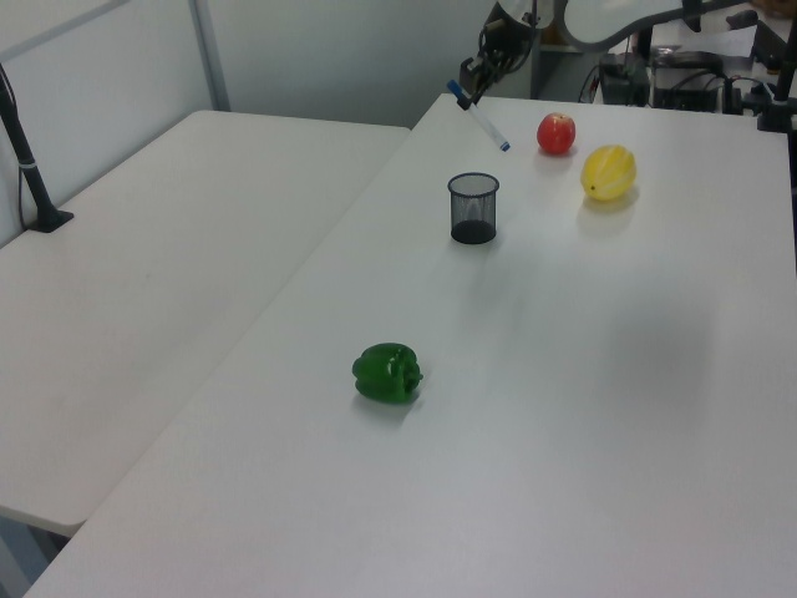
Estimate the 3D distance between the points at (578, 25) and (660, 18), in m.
0.09
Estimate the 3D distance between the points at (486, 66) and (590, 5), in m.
0.24
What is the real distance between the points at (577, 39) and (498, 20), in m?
0.17
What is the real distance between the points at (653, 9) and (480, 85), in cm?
31.9
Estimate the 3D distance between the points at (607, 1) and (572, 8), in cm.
4.1
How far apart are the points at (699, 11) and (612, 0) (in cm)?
9.8
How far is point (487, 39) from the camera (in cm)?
108.7
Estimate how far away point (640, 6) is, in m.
0.88
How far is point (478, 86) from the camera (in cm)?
115.1
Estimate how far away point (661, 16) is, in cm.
88.3
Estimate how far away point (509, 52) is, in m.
1.08
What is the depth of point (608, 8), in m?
0.89
